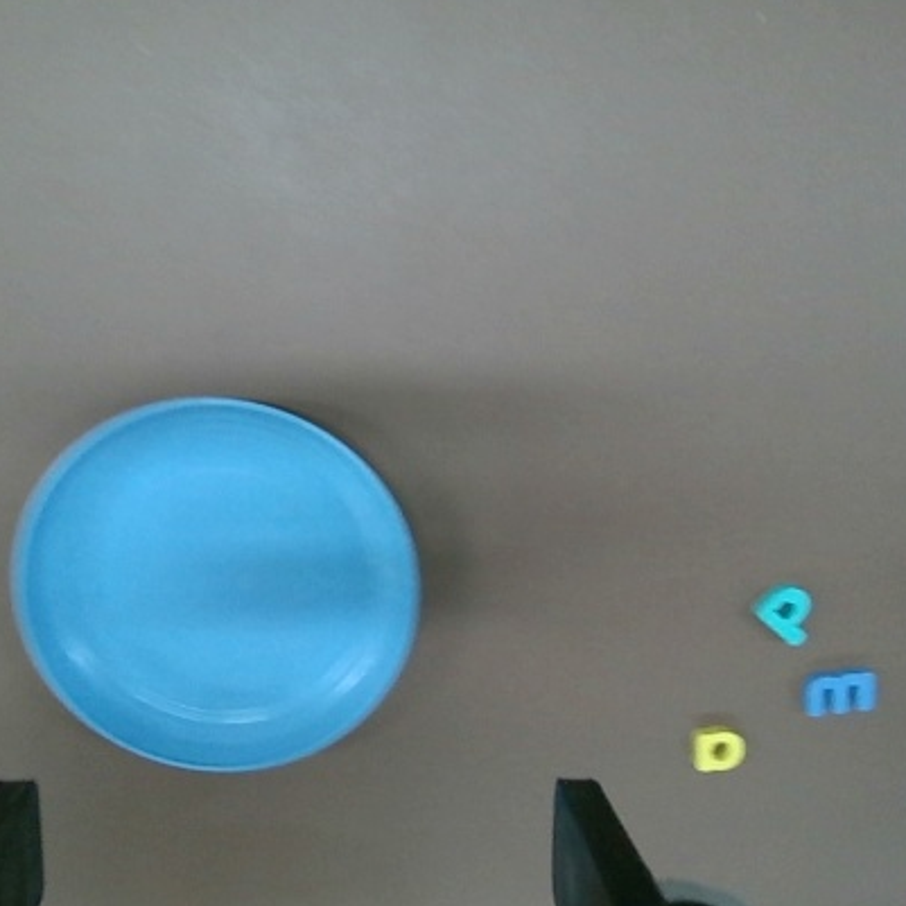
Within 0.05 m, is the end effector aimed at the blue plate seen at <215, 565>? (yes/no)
No
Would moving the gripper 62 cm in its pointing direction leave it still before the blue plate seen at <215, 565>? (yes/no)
No
